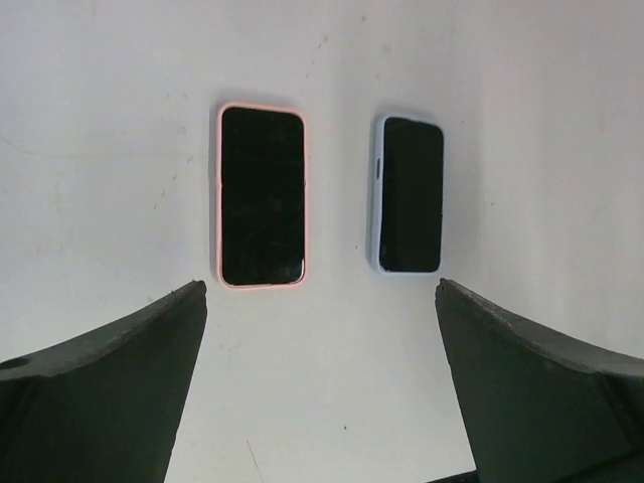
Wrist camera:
The estimated distance from the surface at (314, 296) to the surface at (113, 435) is 0.269 m.
The estimated distance from the surface at (504, 332) to the surface at (229, 230) is 0.253 m.
The estimated distance from the surface at (316, 256) to the surface at (564, 304) is 0.317 m.
Weighing the surface at (504, 332) against the surface at (314, 296) for camera distance, the nearer is the surface at (504, 332).
Along the camera's viewing axis, the surface at (564, 304) is 0.462 m out.
